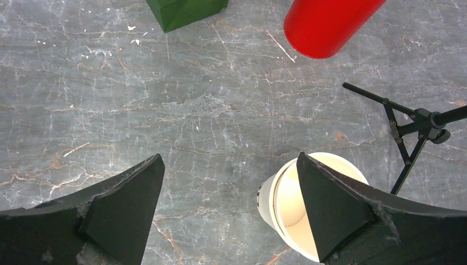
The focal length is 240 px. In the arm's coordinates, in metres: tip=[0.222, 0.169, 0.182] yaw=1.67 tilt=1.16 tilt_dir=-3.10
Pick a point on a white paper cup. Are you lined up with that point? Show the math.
White paper cup: pixel (275, 198)
Going straight down, the gripper lands at: (215, 181)
Offset right in the image ≈ 0.045 m
Offset up in the image ≈ -0.024 m
Image right, in the arm's axes = (cos(yaw), sin(yaw)) = (cos(1.67), sin(1.67)) = (-0.099, 0.995)
Image up, in the arm's axes = (-sin(yaw), cos(yaw)) = (-0.995, -0.099)
Move = offset right * image right + offset up * image up = 0.045 * (-0.099, 0.995) + (-0.024) * (-0.995, -0.099) = (0.019, 0.047) m
Goal = tip + move = (0.222, 0.169) + (0.019, 0.047) = (0.241, 0.216) m
Distance to move = sqrt(0.019^2 + 0.047^2) = 0.051 m
Lined up (within 0.02 m)? 0.051 >= 0.02, so no
